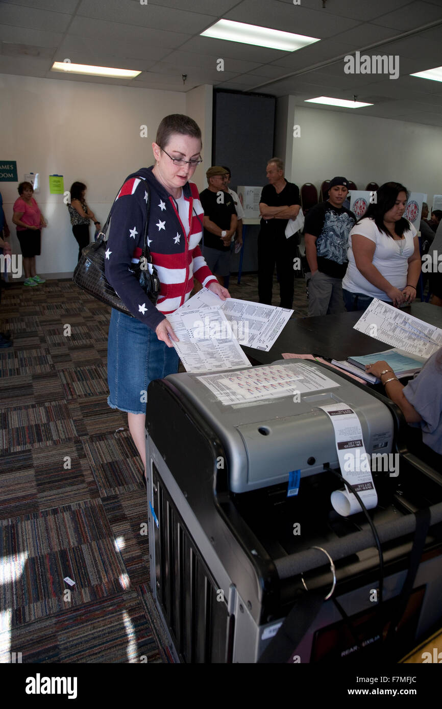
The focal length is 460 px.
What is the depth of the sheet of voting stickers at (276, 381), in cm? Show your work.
Endpoints: (196, 378), (339, 386)
Physical size ≈ 29.7 cm
Apparent size = √((339 − 196)² + (386 − 378)²) = 143 px
Distance = focal length × physical size ÷ apparent size = 460 × 29.7 ÷ 143 = 95.5 cm
